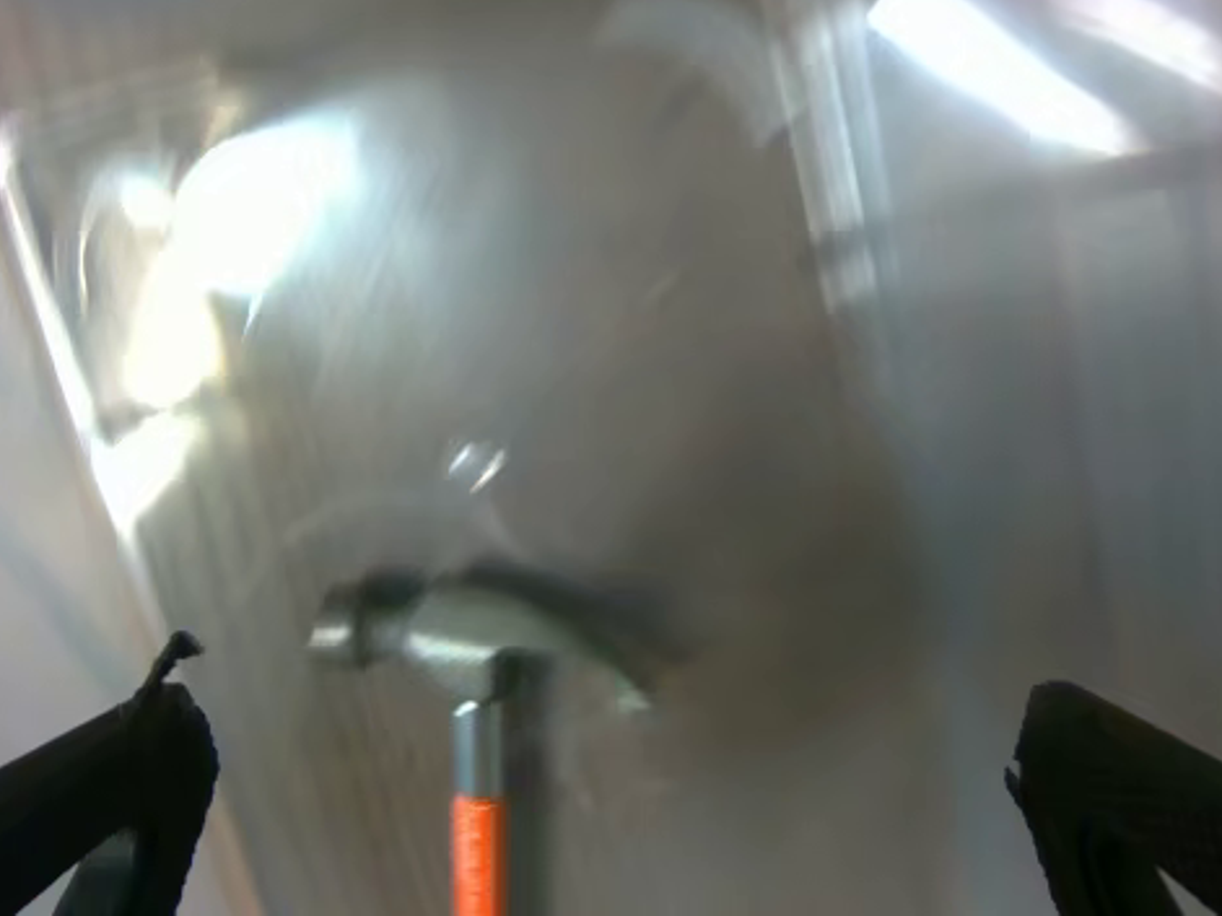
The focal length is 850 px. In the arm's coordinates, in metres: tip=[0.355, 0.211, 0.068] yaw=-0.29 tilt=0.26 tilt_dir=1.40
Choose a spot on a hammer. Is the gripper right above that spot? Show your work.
Hammer: at (444, 621)
Spot straight below the gripper: (621, 552)
Offset right in the picture ≈ -0.037 m
Offset up in the picture ≈ -0.016 m
Picture right, in the arm's axes = (cos(yaw), sin(yaw)) = (cos(-0.29), sin(-0.29)) = (0.958, -0.286)
Picture up, in the arm's axes = (-sin(yaw), cos(yaw)) = (0.286, 0.958)
Move = offset right × picture right + offset up × picture up = -0.037 × (0.958, -0.286) + (-0.016) × (0.286, 0.958) = (-0.040, -0.005) m
New position = tip + move = (0.355, 0.211) + (-0.040, -0.005) = (0.315, 0.206) m
Distance to move = √((-0.040)² + (-0.005)²) = 0.040 m
Lined up (within 0.02 m)? 0.040 ≥ 0.02, so no
